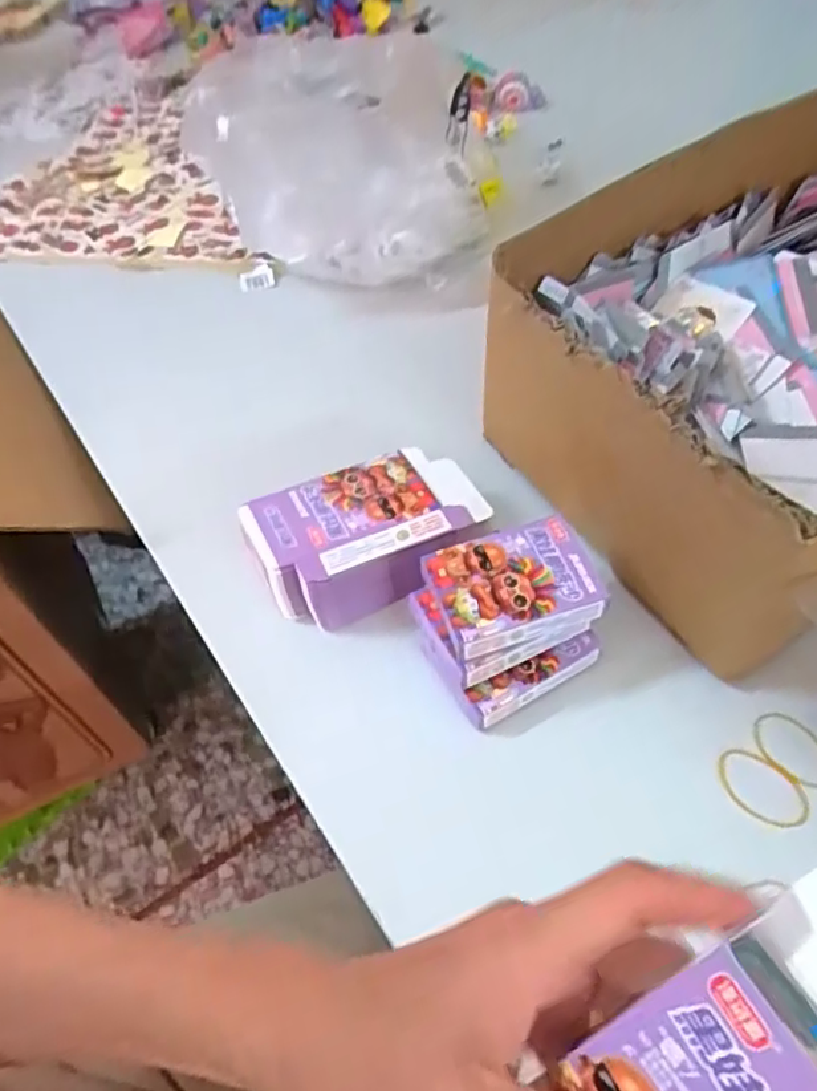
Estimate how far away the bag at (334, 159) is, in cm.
71.4
